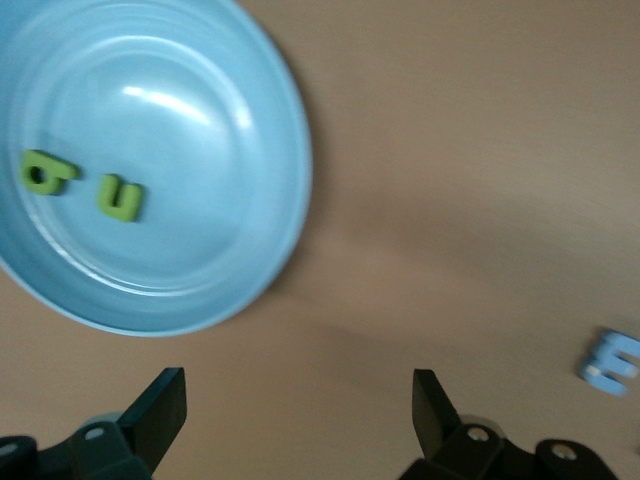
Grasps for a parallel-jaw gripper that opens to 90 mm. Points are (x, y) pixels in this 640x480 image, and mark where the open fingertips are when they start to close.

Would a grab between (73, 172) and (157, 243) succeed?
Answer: No

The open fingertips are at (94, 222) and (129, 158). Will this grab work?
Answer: Yes

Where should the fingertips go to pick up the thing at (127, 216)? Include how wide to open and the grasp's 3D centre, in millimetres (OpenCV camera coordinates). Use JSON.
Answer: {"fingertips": [[107, 250], [139, 143]], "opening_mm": 70, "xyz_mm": [-119, -27, 229]}

